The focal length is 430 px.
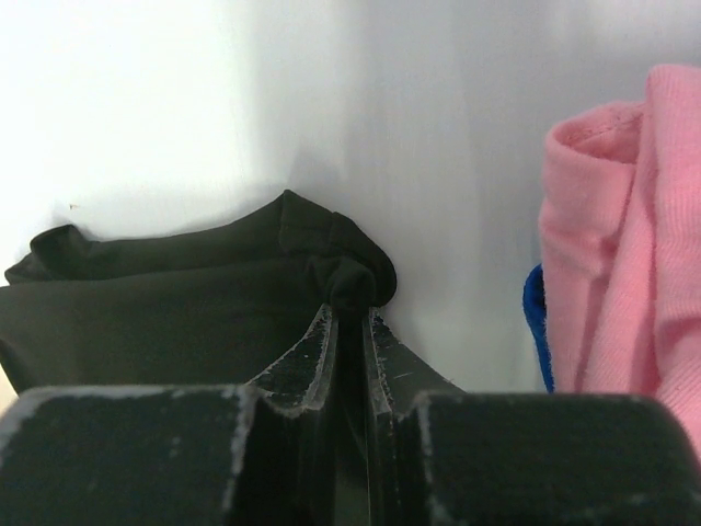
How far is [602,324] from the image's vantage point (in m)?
0.079

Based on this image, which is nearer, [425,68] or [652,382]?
[652,382]

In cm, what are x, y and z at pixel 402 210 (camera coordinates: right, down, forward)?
(1.7, -1.9, 15.5)

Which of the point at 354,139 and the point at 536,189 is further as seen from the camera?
the point at 354,139

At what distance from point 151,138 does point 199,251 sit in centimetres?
6.1

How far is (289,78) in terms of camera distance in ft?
0.536

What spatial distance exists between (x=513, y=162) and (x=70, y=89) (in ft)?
0.719

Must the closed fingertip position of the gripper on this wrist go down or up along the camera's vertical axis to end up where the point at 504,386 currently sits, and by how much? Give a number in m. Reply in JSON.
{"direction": "down", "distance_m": 0.025}

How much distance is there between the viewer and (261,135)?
0.573 feet

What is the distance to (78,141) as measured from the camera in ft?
0.743

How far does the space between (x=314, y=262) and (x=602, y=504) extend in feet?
0.463

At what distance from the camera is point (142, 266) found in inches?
8.15

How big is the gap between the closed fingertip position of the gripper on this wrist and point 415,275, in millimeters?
28

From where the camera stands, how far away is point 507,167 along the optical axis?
136mm

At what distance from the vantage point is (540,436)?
0.111 feet

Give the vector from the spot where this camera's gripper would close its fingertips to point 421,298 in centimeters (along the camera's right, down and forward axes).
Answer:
(2.6, -0.5, 0.9)

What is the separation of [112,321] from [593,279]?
212mm

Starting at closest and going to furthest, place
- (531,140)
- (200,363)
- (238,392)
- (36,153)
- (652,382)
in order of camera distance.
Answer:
(238,392) < (652,382) < (531,140) < (200,363) < (36,153)

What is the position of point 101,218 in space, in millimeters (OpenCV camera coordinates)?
(-136, -25, 232)

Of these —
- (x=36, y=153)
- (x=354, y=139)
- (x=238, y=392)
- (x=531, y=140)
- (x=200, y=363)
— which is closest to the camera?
(x=238, y=392)

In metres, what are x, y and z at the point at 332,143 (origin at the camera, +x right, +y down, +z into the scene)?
(-0.008, -0.045, 0.161)

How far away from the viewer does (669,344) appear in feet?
0.227

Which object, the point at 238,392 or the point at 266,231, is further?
the point at 266,231

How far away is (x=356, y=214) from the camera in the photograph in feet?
0.536

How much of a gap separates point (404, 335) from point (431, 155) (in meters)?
0.067

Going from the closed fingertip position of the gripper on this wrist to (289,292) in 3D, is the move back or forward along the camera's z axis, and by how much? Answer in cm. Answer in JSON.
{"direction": "forward", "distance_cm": 2.7}

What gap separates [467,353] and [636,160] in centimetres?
9.5
